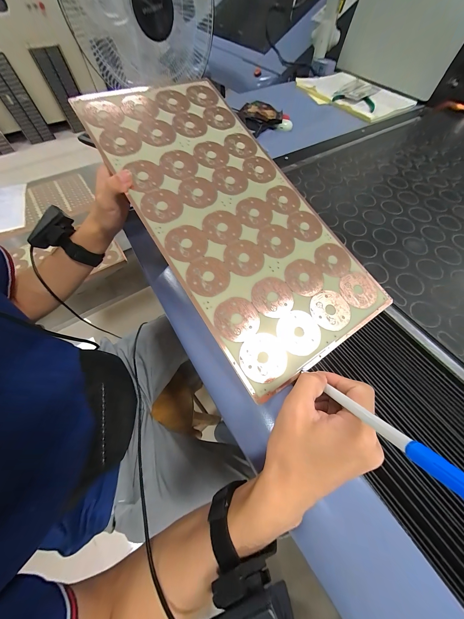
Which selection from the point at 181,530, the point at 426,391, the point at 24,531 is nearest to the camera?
the point at 24,531

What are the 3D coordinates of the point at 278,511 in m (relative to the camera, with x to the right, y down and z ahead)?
(0.038, 0.164, 0.166)

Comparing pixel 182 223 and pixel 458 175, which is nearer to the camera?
pixel 182 223

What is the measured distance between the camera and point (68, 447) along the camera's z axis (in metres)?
0.241

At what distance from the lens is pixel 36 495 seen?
18.6 cm

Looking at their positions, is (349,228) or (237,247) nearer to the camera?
(237,247)

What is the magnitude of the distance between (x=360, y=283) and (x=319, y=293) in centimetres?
6.9

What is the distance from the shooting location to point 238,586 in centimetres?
15.1

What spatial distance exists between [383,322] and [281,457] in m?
0.230

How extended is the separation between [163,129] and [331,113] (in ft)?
1.955

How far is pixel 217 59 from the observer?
1.381m

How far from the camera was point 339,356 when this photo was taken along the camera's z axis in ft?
0.864

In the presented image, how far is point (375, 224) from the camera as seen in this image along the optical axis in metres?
0.381

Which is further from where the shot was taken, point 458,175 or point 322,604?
point 322,604

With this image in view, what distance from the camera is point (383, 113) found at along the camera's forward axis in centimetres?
59.6

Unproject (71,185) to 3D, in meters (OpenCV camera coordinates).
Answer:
(-0.674, -0.521, 0.856)

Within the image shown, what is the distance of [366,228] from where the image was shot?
37.6 centimetres

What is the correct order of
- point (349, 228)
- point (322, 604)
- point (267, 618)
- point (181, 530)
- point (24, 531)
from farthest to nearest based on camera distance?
point (322, 604) > point (349, 228) > point (181, 530) > point (24, 531) > point (267, 618)

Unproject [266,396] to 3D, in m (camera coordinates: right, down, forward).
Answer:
(0.040, 0.101, 0.237)

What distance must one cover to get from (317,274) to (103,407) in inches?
15.48

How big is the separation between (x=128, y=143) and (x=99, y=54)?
2.300 feet

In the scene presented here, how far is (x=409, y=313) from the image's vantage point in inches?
11.67

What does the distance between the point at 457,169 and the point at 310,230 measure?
1.578 ft
